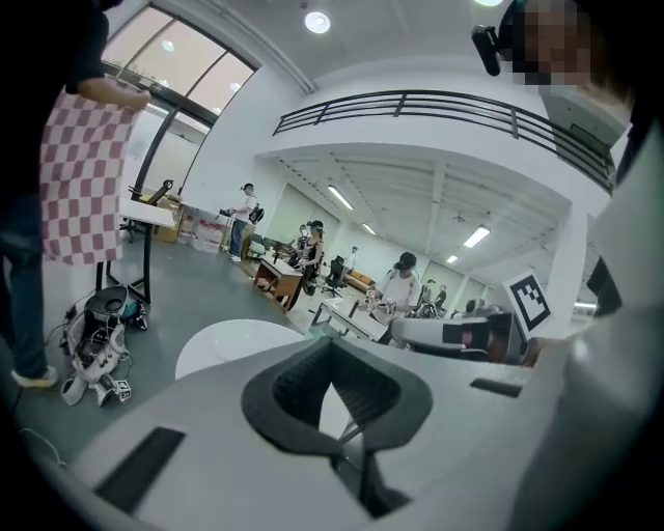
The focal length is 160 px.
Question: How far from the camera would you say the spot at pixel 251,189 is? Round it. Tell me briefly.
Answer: The distance from the camera to the spot at pixel 251,189 is 293 cm.

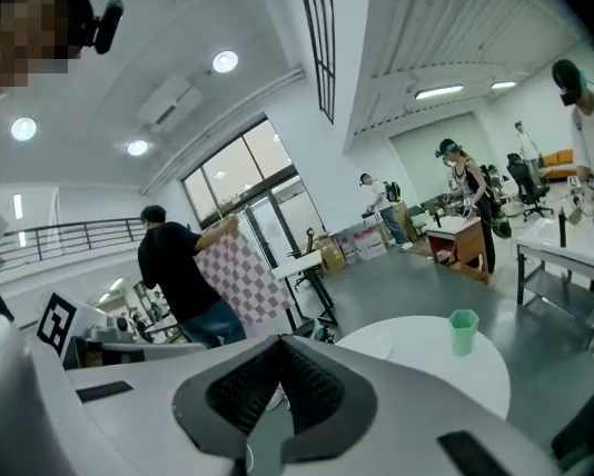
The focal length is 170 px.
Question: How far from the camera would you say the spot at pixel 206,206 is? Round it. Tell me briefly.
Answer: The distance from the camera to the spot at pixel 206,206 is 483 cm.

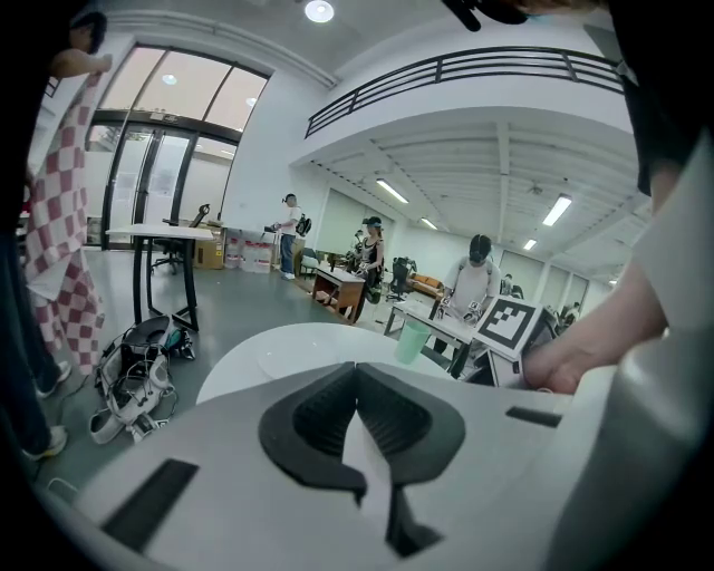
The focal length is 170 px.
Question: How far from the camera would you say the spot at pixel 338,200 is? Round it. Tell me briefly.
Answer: The distance from the camera to the spot at pixel 338,200 is 454 cm.

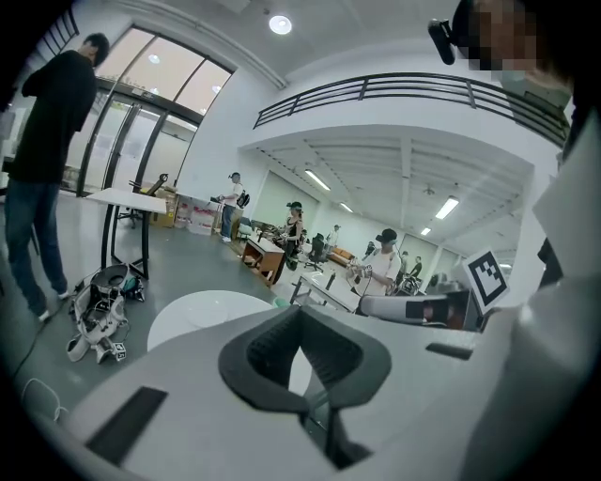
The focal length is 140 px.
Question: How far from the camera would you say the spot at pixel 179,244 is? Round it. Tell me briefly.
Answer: The distance from the camera to the spot at pixel 179,244 is 199 cm.

